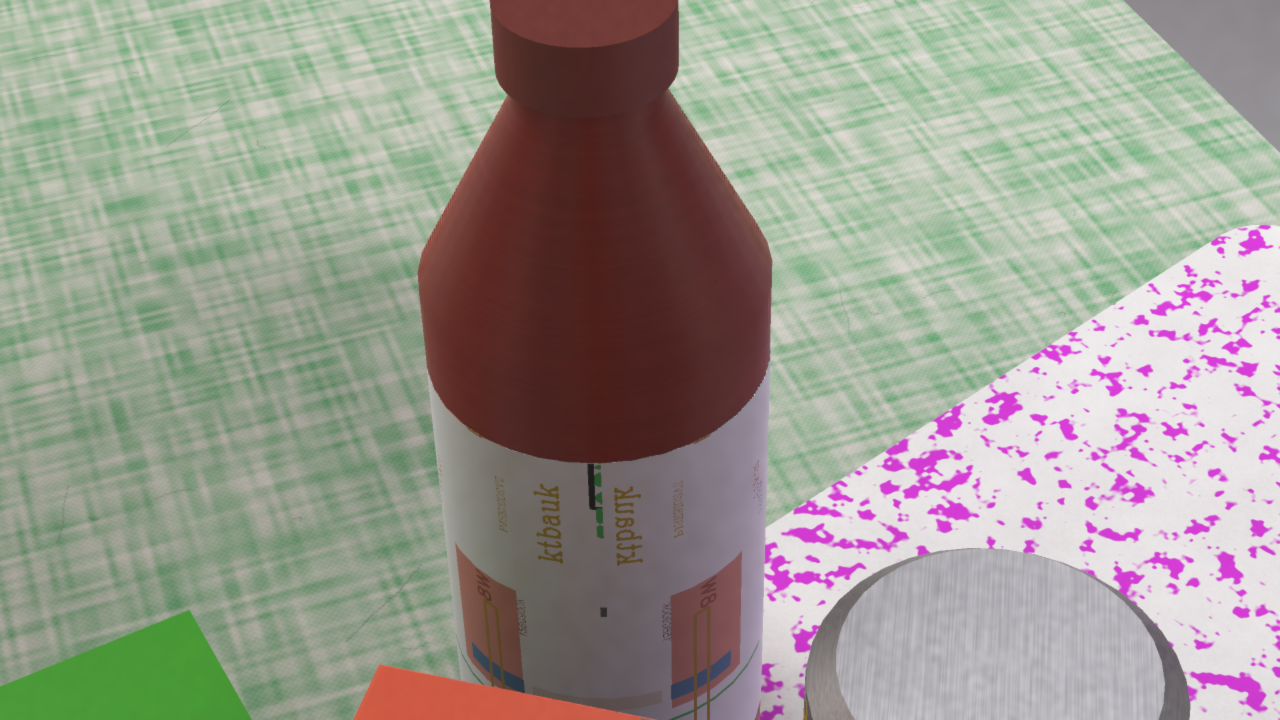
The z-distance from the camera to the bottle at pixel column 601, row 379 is 0.36 meters.
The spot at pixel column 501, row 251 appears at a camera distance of 0.36 meters.
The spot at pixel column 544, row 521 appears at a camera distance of 0.38 meters.
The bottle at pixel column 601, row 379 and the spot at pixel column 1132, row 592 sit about 0.18 meters from each other.
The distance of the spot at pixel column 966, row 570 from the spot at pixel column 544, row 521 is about 0.09 meters.
